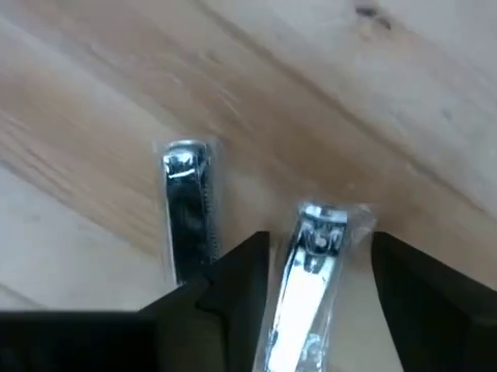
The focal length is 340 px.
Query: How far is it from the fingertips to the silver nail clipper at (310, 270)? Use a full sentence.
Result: The gap from the gripper tips to the silver nail clipper at (310, 270) is around 9 millimetres.
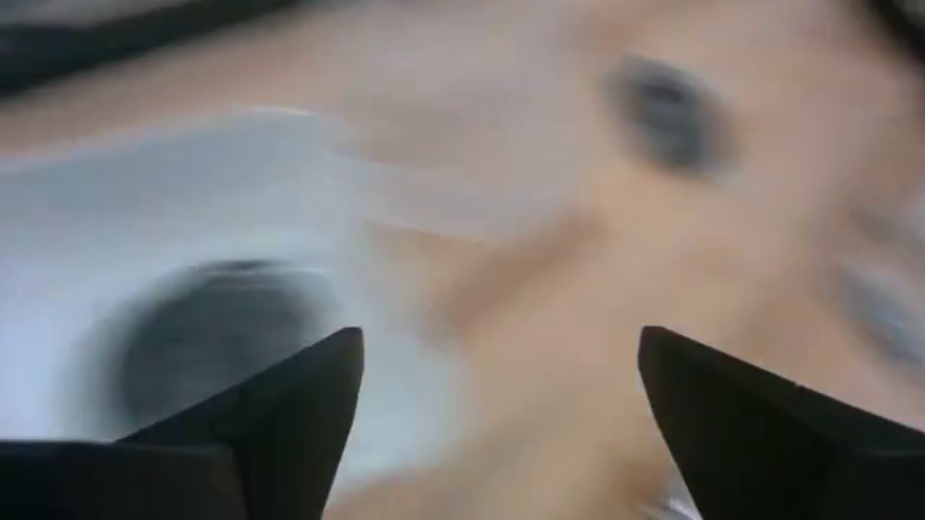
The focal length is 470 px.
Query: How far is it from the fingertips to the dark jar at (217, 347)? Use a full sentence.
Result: The gap from the gripper tips to the dark jar at (217, 347) is around 165 millimetres.
